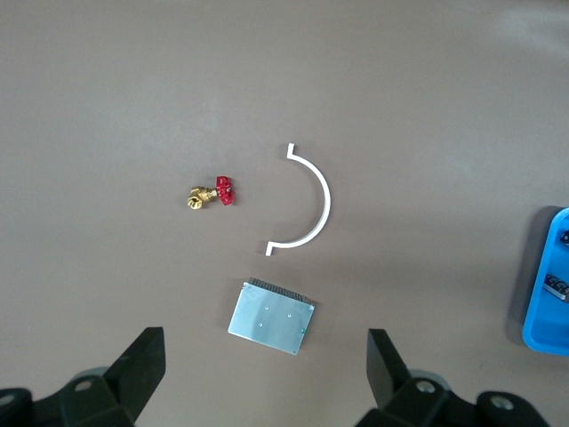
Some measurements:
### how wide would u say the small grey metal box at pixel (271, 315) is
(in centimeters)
13.0 cm

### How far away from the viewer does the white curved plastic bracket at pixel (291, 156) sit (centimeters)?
58.7 cm

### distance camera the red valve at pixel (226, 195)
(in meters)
0.573 m

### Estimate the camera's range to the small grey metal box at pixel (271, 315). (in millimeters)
604 mm

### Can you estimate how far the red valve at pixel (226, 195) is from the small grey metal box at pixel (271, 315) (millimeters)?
223 mm

